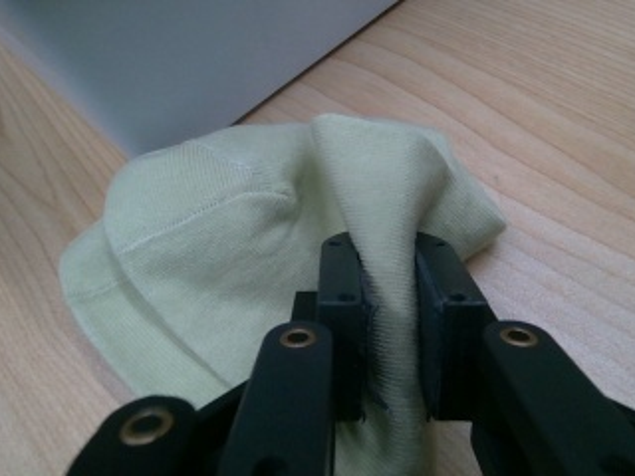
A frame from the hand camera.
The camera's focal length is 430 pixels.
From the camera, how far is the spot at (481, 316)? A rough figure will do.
69 millimetres.

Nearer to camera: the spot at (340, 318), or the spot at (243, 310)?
The spot at (340, 318).

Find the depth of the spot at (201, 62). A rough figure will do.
129 millimetres.

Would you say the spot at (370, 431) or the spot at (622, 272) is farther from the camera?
The spot at (622, 272).

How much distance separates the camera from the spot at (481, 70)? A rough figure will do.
152 millimetres.

